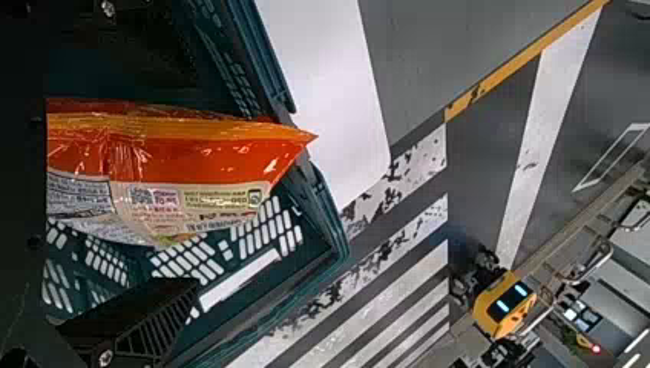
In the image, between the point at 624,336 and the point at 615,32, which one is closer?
the point at 615,32

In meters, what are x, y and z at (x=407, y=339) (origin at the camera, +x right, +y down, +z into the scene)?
(1.084, 2.085, 4.381)

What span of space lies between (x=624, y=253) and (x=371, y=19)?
47.333 ft

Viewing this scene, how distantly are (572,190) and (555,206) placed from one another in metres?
0.335

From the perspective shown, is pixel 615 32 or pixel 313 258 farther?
pixel 615 32

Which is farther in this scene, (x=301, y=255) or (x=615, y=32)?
(x=615, y=32)

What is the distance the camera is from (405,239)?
2573 mm

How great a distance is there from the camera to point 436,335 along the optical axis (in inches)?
205.52

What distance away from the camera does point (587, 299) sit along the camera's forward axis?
1286.2 centimetres

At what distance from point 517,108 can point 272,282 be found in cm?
252.8

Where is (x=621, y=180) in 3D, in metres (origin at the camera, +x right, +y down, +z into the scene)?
(5.542, -0.043, 6.155)

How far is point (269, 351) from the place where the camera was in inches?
95.19

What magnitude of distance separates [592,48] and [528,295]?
2462 mm

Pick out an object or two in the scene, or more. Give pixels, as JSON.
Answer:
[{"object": "crate", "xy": [325, 223]}, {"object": "orange snack bag", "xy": [190, 164]}]

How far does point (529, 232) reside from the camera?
15.460 ft

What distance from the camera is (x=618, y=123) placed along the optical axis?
398.0 cm

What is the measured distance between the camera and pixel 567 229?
5.906m

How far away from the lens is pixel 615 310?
12.331m
